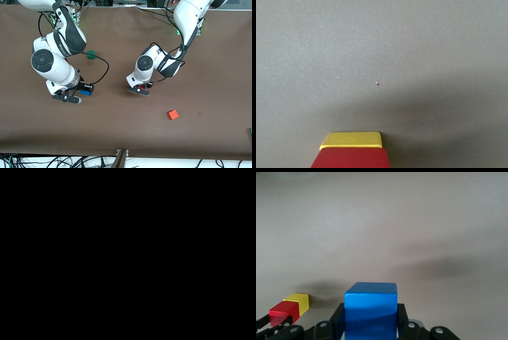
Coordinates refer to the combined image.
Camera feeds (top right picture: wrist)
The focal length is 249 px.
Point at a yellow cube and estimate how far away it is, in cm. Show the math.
Location: (350, 140)
Edges: (323, 141), (381, 138)
Span in the image = √((381 − 323)² + (141 − 138)²) = 58 px
True span ≈ 4.8 cm
Distance from the camera = focal length × true span ÷ span in the image = 249 × 4.8 ÷ 58 = 20.6 cm
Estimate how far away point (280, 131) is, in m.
0.230
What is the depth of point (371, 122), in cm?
22.7
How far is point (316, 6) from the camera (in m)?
0.214
